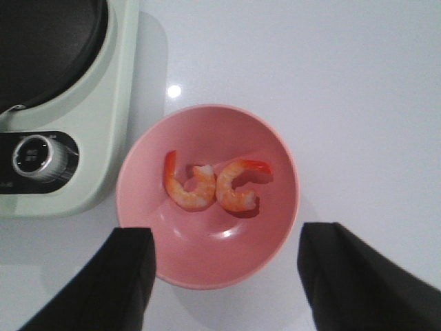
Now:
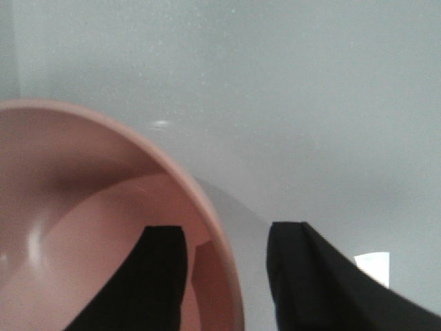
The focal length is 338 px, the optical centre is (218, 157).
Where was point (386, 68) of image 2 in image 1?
[347, 92]
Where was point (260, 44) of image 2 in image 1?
[290, 79]
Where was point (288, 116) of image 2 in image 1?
[302, 110]
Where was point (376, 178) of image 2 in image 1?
[344, 139]
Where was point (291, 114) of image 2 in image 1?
[304, 109]
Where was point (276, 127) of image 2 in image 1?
[297, 114]
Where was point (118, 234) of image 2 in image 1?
[214, 159]
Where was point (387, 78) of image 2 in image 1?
[348, 96]
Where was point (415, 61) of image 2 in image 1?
[359, 90]
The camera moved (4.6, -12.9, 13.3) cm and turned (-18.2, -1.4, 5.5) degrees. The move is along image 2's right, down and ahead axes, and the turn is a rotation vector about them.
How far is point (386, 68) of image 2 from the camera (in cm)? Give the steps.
In image 1: (347, 92)
Lens distortion: small
With the camera's turn undone = (347, 92) rotated by (18.2, 1.4, -5.5) degrees = (361, -47)
Disparity in y = -47 - 68 = -115 px
Pixels from centre = -47 - 157 = -204 px
Depth = (focal length * move down - pixels from centre * move ahead) / disparity = (338 * (-12.9) - (-204) * 13.3) / (-115) = (-4360.2 - (-2713.2)) / (-115) = -1647 / (-115) = 14.3 cm
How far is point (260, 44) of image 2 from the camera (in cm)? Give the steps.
In image 1: (290, 79)
Lens distortion: small
With the camera's turn undone = (290, 79) rotated by (18.2, 1.4, -5.5) degrees = (295, -57)
Disparity in y = -57 - 44 = -101 px
Pixels from centre = -57 - 157 = -214 px
Depth = (focal length * move down - pixels from centre * move ahead) / disparity = (338 * (-12.9) - (-214) * 13.3) / (-101) = (-4360.2 - (-2846.2)) / (-101) = -1514 / (-101) = 15.0 cm
